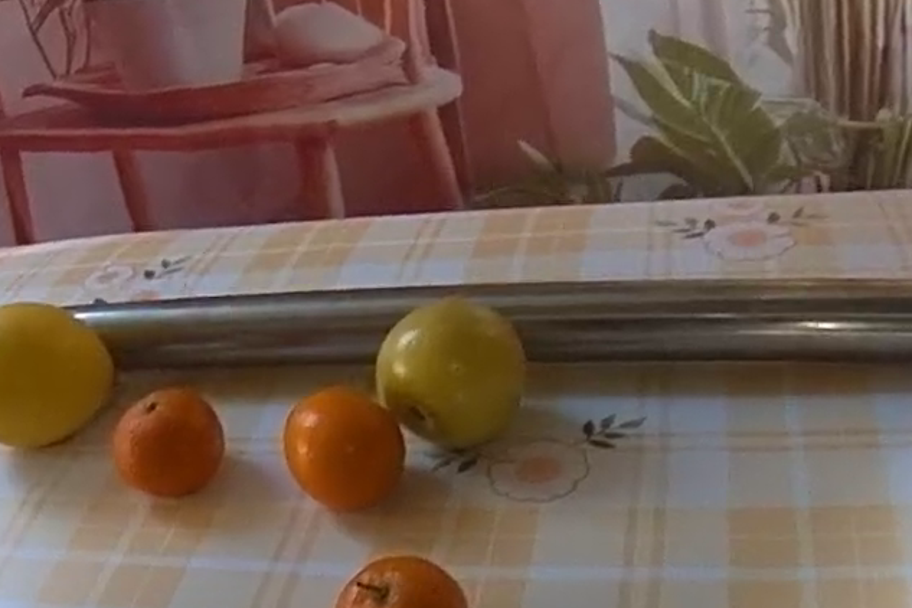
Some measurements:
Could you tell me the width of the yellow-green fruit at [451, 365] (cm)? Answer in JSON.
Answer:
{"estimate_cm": 4.5}
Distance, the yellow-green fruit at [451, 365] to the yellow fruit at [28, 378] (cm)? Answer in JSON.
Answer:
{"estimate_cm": 15.6}
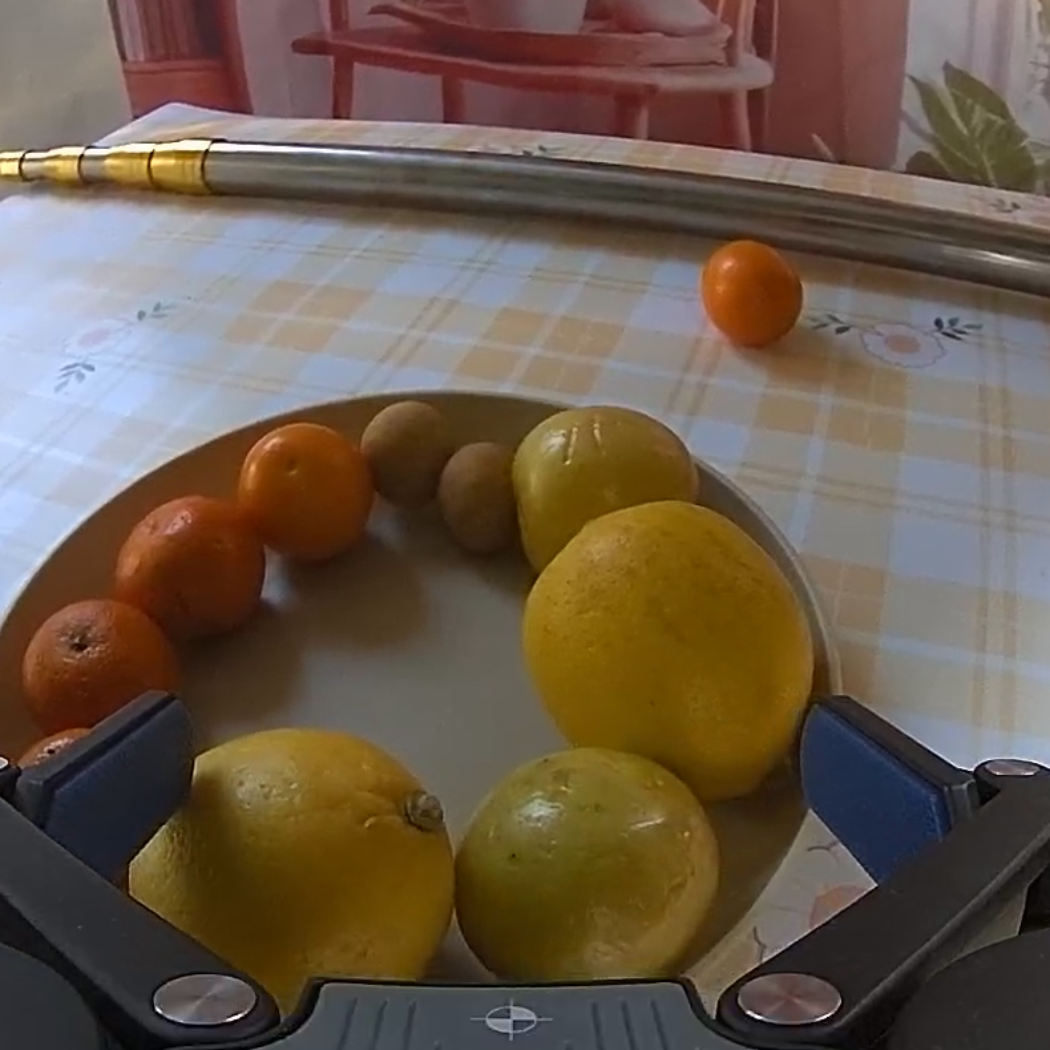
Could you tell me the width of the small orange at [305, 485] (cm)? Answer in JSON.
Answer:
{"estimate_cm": 3.4}
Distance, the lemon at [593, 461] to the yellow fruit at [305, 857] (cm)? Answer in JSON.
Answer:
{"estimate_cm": 13.1}
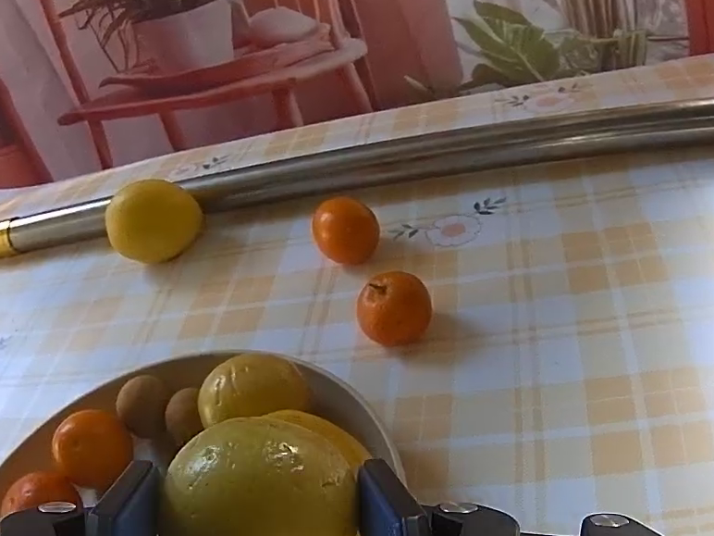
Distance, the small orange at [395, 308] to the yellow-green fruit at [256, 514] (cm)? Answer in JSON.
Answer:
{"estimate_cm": 20.2}
